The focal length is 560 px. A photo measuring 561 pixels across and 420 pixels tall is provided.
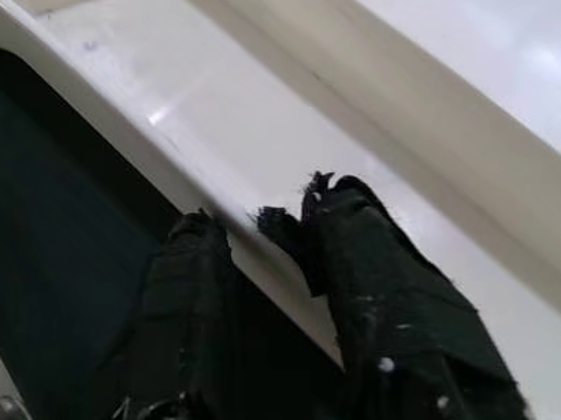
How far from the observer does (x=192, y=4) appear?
0.170 metres

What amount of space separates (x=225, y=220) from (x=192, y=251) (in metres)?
0.019

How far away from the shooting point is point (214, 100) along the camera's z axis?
0.156 meters

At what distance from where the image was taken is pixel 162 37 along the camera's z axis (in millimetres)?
163

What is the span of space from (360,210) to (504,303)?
73 mm

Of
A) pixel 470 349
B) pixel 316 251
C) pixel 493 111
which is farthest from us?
pixel 493 111

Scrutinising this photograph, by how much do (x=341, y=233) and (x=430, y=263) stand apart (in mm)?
13

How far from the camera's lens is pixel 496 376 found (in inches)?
2.60

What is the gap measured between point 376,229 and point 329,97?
8.8 cm

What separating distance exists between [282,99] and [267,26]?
0.024 m

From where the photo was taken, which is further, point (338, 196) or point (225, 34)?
point (225, 34)

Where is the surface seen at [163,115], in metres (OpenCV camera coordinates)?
(-0.032, -0.026, 0.150)

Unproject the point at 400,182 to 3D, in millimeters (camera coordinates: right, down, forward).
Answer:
(31, -7, 152)

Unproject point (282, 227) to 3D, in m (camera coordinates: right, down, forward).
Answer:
(0.000, 0.003, 0.098)

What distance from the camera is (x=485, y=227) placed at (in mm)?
149

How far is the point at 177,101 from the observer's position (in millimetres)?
153

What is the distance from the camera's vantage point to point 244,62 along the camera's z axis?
163 millimetres

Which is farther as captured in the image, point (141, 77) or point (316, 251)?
point (141, 77)

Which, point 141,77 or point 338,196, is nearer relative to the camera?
point 338,196

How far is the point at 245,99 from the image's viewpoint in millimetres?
158

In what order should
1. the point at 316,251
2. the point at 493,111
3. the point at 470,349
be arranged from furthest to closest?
1. the point at 493,111
2. the point at 316,251
3. the point at 470,349

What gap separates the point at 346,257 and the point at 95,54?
0.112 m

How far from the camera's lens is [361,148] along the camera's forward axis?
15.5 centimetres
